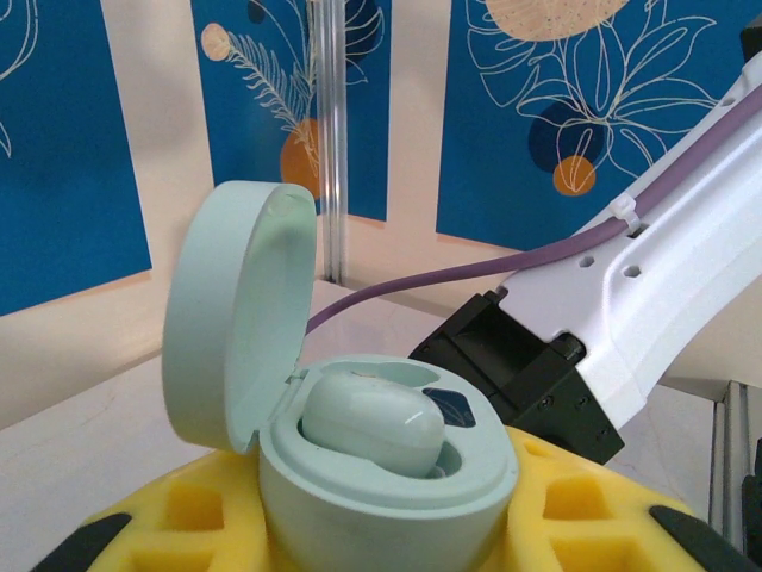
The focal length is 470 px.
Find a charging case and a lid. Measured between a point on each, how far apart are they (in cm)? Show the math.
Charging case: at (339, 513), depth ~ 5.4 cm
Lid: at (210, 336), depth ~ 5.3 cm
Gap in the image plane ~ 2.5 cm
Depth gap = 5.4 - 5.3 = 0.1 cm
Straight-line distance = sqrt(gap in the image plane**2 + depth gap**2) = sqrt(2.5**2 + 0.1**2) = 2.5 cm
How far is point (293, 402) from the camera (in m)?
0.07
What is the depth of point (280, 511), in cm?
6.0
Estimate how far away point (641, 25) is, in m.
0.60
